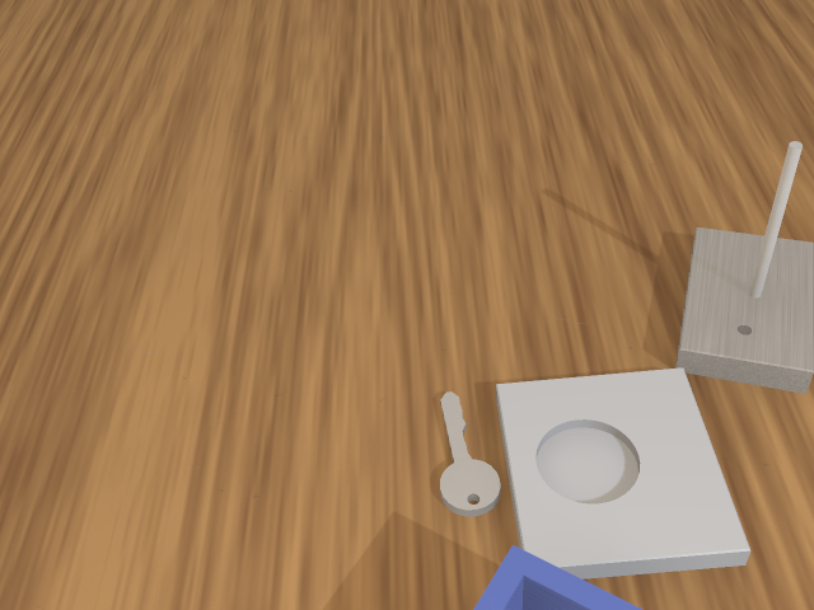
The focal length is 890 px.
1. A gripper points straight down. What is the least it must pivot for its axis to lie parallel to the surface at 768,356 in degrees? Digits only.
89
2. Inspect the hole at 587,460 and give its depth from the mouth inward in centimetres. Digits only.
0.4
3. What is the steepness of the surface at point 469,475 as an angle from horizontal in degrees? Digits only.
0
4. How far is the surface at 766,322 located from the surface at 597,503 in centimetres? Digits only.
9.9
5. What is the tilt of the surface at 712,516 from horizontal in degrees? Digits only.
0
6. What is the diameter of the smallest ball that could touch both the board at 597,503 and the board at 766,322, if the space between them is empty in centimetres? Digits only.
0.5
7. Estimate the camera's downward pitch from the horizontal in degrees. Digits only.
44
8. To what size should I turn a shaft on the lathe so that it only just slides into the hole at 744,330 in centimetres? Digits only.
0.5
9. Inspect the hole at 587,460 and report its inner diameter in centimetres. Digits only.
3.3
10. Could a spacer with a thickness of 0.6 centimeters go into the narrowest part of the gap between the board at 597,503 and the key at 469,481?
no
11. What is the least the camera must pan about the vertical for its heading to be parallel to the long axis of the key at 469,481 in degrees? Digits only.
13
